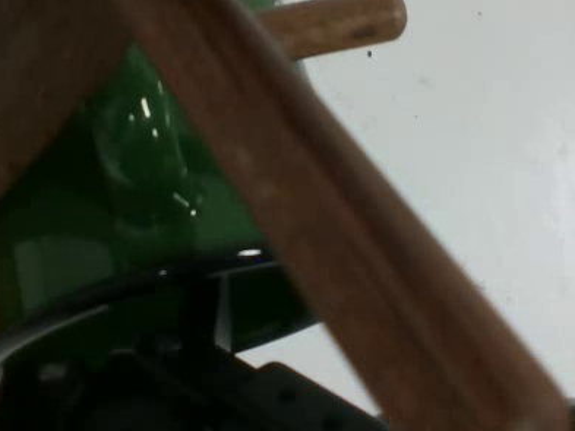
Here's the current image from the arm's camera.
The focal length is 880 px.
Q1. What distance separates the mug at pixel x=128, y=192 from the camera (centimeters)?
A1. 14.6 cm

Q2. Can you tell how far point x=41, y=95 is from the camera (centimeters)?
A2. 12.0 cm

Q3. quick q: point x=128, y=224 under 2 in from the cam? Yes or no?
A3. no

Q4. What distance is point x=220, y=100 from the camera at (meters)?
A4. 0.066 m

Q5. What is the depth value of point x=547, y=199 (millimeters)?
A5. 432 mm

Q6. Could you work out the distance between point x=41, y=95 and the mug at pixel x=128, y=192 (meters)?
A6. 0.030 m

